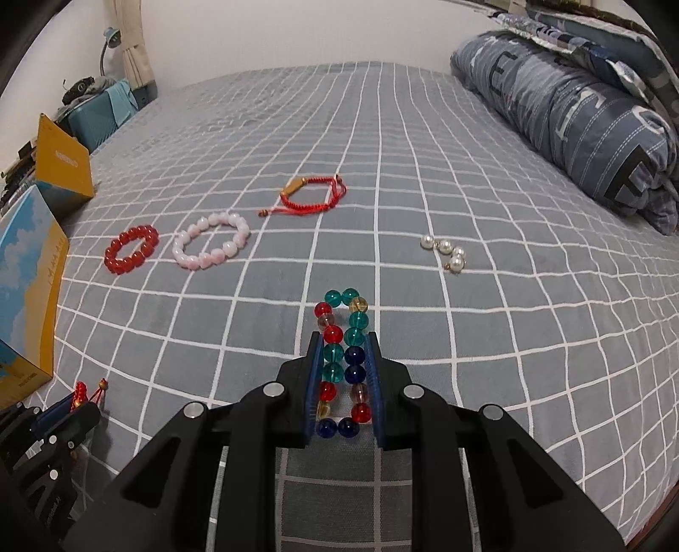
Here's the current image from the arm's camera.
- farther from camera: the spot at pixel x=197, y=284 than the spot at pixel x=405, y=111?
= no
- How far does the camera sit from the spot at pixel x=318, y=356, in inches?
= 3.7
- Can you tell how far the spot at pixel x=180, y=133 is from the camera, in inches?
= 19.7
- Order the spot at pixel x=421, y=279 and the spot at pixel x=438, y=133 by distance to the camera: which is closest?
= spot at pixel x=421, y=279
